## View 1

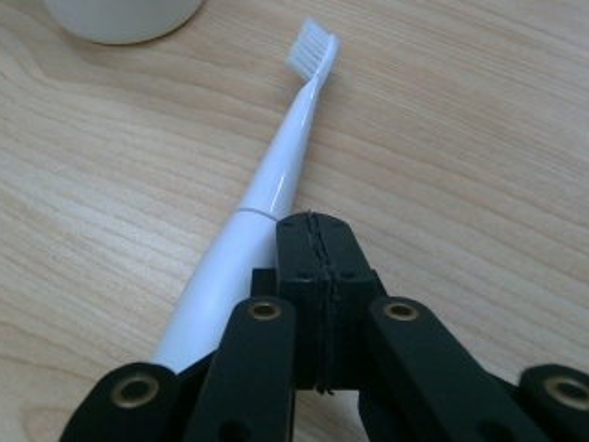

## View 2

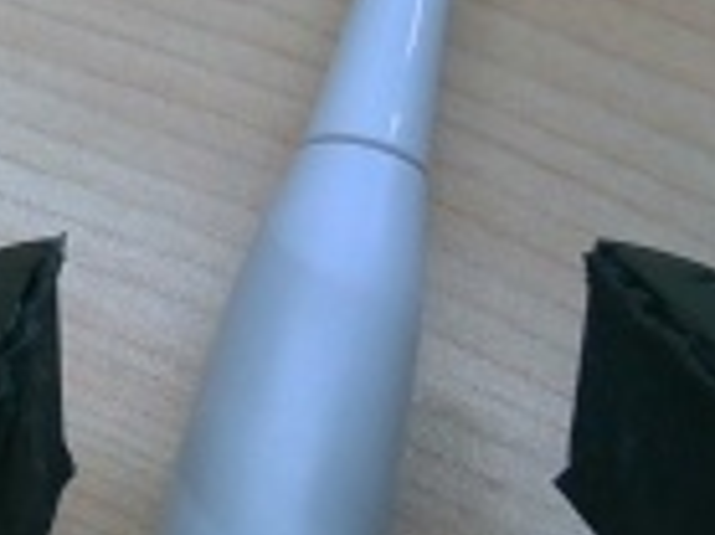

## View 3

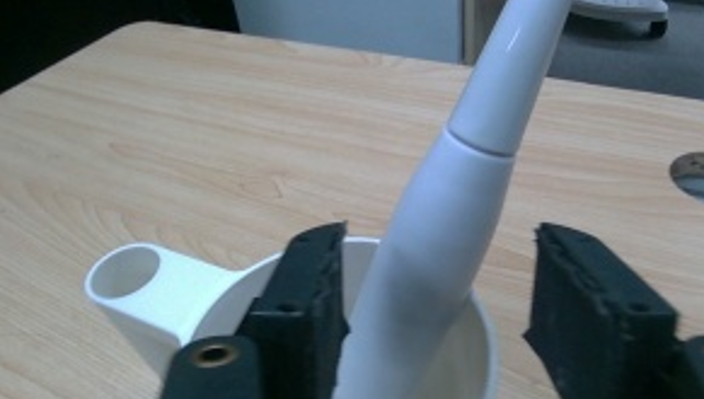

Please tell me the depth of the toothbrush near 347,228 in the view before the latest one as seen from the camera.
12.7 centimetres
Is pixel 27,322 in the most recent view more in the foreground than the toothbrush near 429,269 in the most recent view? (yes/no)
No
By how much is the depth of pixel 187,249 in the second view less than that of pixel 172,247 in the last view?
15.9 centimetres
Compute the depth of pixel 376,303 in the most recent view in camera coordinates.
12.6 centimetres
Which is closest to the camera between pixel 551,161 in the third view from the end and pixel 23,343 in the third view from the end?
Pixel 23,343 in the third view from the end
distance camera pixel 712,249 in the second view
15.3 centimetres
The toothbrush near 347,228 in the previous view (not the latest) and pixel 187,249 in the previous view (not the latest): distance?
2.8 centimetres
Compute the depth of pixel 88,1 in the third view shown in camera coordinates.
128.2 centimetres
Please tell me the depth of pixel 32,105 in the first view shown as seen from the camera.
14.9 centimetres
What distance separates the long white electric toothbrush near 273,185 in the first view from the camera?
10.7 centimetres
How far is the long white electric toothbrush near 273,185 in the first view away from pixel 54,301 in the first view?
7.4 centimetres
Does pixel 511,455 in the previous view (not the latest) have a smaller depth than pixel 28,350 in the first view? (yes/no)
No
